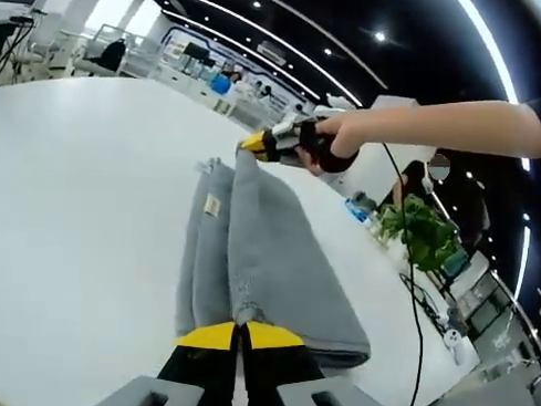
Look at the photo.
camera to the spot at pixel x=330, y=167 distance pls Around 0.32 meters
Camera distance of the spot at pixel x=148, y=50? Around 2.05 meters
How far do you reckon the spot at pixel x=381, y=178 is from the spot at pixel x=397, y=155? Around 0.49 meters
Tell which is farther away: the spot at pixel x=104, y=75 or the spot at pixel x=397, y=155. The spot at pixel x=397, y=155
